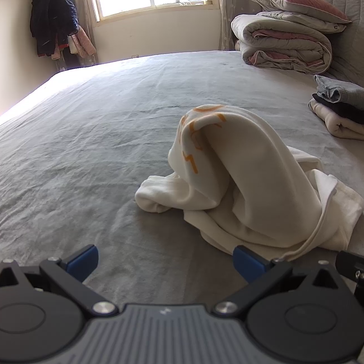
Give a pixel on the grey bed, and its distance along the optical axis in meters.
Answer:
(83, 156), 0.398 meters

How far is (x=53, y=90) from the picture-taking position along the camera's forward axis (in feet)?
3.182

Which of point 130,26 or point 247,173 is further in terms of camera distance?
point 130,26

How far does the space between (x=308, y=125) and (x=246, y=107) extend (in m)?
0.168

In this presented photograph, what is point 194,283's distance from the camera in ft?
0.662

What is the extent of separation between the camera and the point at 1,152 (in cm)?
50.5

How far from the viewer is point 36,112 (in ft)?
2.392

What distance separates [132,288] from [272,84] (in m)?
0.774

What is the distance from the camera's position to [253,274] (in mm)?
109

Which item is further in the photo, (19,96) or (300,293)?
(19,96)

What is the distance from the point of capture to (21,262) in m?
0.220

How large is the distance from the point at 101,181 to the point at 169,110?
0.282 meters

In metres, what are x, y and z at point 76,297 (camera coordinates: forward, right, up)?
(0.058, -0.036, -0.040)

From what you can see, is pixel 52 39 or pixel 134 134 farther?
pixel 52 39

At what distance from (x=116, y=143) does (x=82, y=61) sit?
96.73 inches

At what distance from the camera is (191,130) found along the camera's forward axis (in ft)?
0.590

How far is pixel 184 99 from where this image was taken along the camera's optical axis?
57.2cm

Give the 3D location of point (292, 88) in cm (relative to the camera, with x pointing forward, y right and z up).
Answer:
(63.7, 41.1, 34.9)
